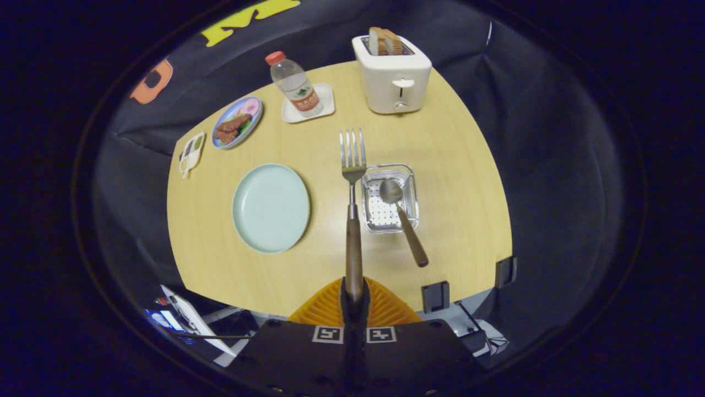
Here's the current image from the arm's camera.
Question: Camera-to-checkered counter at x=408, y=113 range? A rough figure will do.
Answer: This photo doesn't show any checkered counter.

